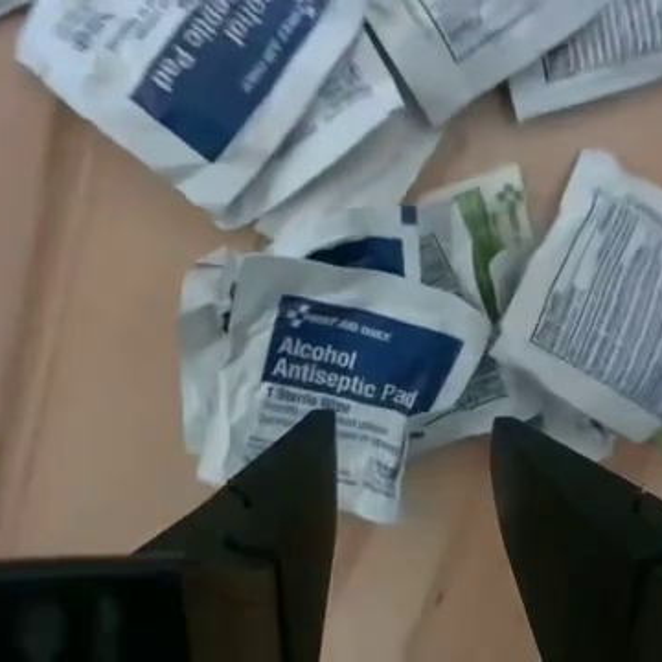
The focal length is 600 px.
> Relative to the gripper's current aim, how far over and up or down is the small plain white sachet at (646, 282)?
Right: 45 millimeters, up: 26 millimeters
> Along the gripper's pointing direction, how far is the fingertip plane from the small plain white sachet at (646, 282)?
17 millimeters
